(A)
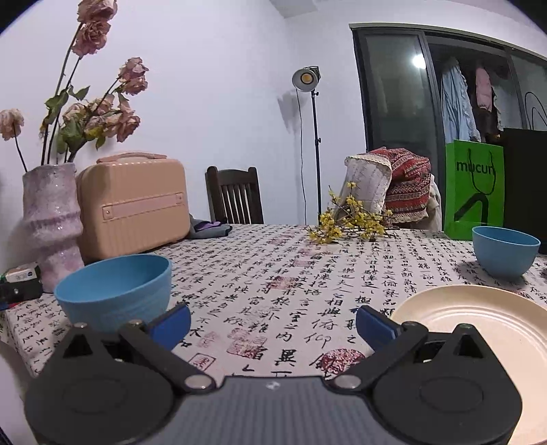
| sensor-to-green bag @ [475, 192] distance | 52.8 centimetres |
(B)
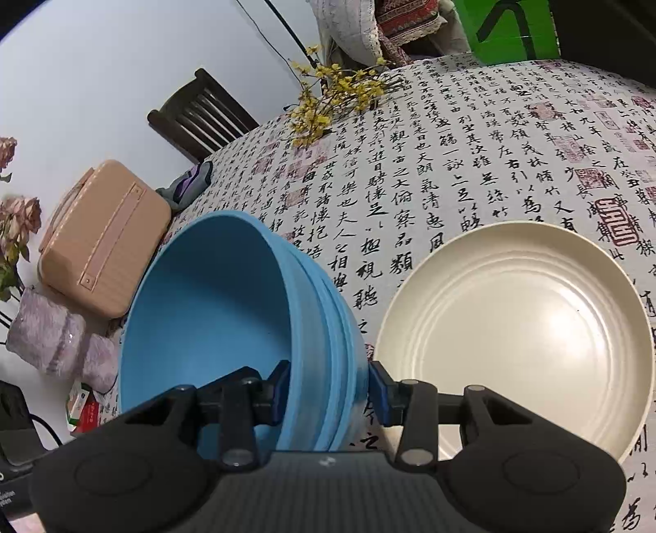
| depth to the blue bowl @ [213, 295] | 18.6 centimetres |
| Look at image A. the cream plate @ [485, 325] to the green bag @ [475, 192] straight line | 53.4 centimetres |
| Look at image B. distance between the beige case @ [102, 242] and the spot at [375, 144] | 56.5 centimetres |
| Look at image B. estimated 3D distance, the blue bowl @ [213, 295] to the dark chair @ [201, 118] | 110.7 centimetres |
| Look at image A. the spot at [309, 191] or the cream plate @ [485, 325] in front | The cream plate @ [485, 325] |
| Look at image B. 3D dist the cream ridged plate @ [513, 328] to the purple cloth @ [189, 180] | 80.2 centimetres |
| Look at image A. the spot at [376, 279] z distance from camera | 38.9 centimetres |
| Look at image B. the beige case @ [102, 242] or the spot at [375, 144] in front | The spot at [375, 144] |
